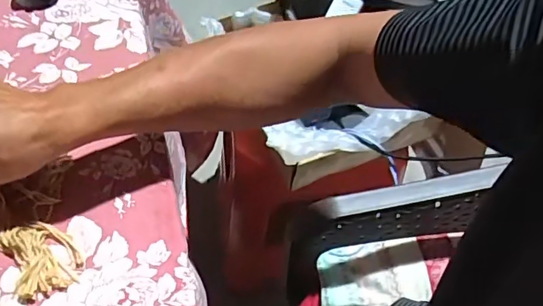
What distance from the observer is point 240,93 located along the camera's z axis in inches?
15.18

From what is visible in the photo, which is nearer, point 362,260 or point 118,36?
point 118,36

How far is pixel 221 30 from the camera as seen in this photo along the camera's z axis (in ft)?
2.742

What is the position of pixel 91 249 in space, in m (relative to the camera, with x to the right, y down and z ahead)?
(-0.151, 0.080, 0.387)

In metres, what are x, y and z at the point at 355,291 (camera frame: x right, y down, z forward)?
(0.114, 0.189, 0.662)

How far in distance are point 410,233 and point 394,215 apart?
5.5 cm

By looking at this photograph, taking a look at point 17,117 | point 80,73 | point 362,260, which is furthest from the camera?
point 362,260

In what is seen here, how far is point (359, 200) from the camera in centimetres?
57.3

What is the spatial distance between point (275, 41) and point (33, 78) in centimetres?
26.6

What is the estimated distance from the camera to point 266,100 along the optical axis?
0.391 meters

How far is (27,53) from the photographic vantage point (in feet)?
1.661

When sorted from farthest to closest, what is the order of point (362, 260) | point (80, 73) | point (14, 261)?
point (362, 260), point (80, 73), point (14, 261)

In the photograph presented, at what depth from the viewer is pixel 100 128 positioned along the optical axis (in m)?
0.350

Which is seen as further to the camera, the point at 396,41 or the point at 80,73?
the point at 80,73

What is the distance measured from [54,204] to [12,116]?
9.9 cm

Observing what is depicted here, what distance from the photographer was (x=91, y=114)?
34.8cm

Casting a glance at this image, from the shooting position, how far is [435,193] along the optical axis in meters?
0.575

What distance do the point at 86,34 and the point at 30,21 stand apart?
0.227 feet

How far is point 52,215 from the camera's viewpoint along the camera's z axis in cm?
40.2

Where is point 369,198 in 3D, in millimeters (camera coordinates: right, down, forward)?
(113, 54, 573)

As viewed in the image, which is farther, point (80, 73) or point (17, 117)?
point (80, 73)

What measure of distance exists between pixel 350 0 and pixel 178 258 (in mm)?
604

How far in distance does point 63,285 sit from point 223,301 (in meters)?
0.656
